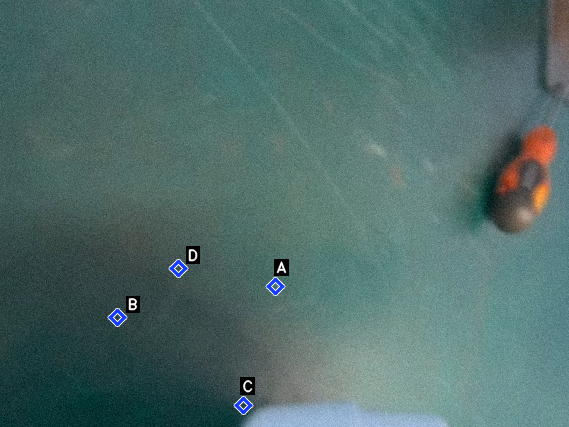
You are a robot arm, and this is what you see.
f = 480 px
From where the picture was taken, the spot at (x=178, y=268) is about 0.118 m away.
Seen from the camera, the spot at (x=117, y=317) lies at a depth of 0.106 m.
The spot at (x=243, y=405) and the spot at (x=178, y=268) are 0.040 m apart.
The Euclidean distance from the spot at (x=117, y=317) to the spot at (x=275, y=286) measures 0.046 m.
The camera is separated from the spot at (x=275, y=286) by 0.139 m.
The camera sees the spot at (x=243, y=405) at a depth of 0.127 m.
